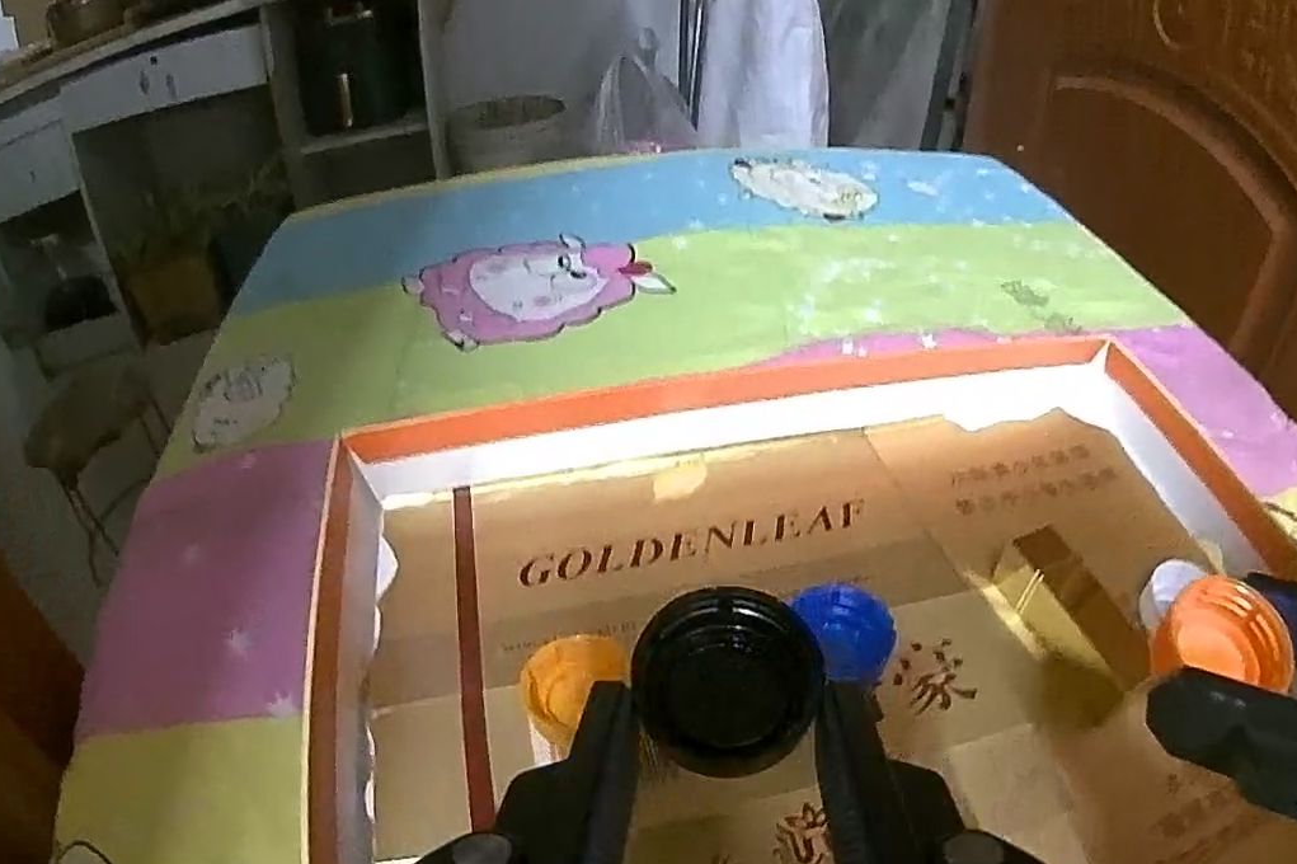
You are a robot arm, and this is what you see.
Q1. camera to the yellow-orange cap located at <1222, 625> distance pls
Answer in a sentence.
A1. Looking through the camera, the yellow-orange cap located at <1222, 625> is about 13.6cm away.

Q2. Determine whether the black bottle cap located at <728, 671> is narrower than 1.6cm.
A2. No

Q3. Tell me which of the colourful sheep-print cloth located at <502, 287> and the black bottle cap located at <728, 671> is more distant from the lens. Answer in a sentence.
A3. Between the colourful sheep-print cloth located at <502, 287> and the black bottle cap located at <728, 671>, the more distant from the lens is the colourful sheep-print cloth.

